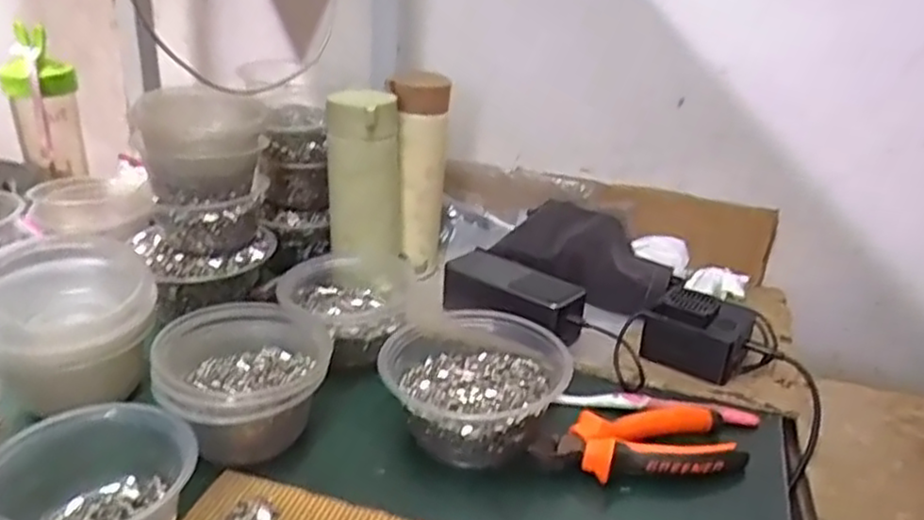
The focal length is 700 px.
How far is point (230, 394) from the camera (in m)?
0.463
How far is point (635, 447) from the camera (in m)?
0.495
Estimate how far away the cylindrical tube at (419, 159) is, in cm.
71.2
